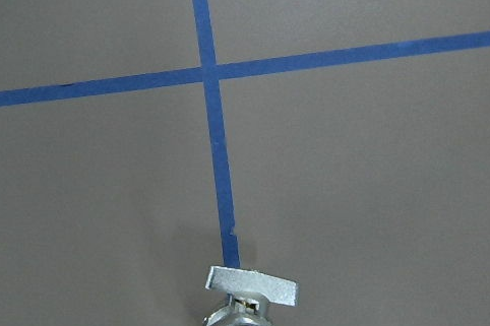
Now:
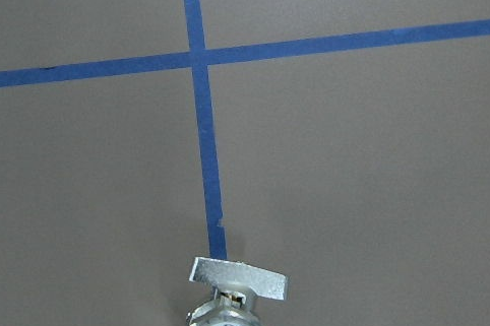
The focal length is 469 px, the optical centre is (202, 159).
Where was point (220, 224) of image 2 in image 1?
[232, 233]
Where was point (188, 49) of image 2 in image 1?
[200, 64]
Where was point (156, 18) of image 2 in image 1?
[168, 35]
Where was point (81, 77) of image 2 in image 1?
[98, 93]
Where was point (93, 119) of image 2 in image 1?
[109, 133]
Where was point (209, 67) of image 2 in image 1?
[221, 82]
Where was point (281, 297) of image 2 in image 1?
[292, 303]
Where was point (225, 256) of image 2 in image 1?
[238, 263]
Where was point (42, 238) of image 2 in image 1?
[63, 247]
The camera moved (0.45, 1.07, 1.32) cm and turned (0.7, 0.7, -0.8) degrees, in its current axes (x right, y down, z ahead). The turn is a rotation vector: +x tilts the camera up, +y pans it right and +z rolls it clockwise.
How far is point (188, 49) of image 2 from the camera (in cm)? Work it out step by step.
In image 1: (200, 64)
Lens distortion: small
Corrected for the turn = (200, 64) rotated by (-0.7, -0.7, 0.8) degrees = (196, 70)
Shift in y = 70 - 49 = 21 px
Pixels from centre = 70 - 159 = -89 px
Depth = (focal length × move down - pixels from centre × move ahead) / shift = (469 × 1.07 - (-89) × 1.32) / 21 = (501.83 - (-117.48)) / 21 = 619.31 / 21 = 29.5 cm
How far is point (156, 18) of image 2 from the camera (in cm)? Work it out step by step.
In image 1: (168, 35)
Lens distortion: small
Corrected for the turn = (168, 35) rotated by (-0.7, -0.7, 0.8) degrees = (164, 40)
Shift in y = 40 - 18 = 22 px
Pixels from centre = 40 - 159 = -119 px
Depth = (focal length × move down - pixels from centre × move ahead) / shift = (469 × 1.07 - (-119) × 1.32) / 22 = (501.83 - (-157.08)) / 22 = 658.91 / 22 = 30.0 cm
